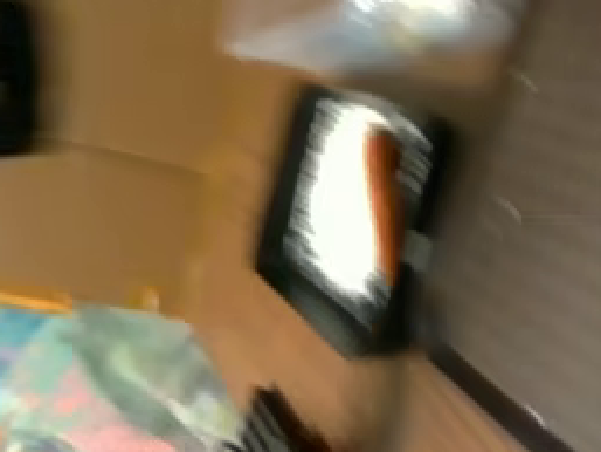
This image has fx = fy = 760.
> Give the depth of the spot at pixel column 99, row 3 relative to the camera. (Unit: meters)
0.945
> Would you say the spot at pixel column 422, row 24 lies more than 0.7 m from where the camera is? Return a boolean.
false
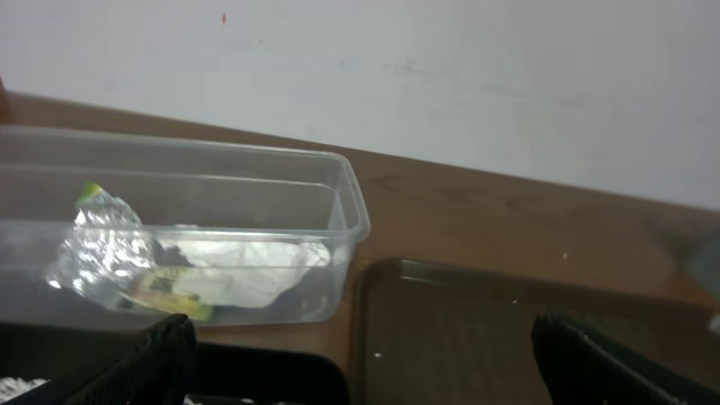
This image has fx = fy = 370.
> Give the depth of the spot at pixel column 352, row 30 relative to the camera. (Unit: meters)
0.533
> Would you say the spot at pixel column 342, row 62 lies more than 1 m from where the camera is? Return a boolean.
false
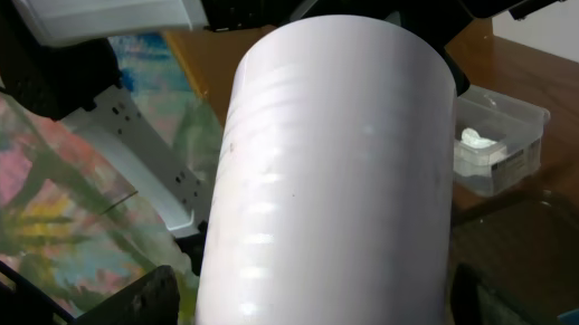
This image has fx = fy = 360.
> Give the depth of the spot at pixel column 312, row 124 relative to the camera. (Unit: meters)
0.077
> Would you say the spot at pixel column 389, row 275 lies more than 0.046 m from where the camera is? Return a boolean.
true
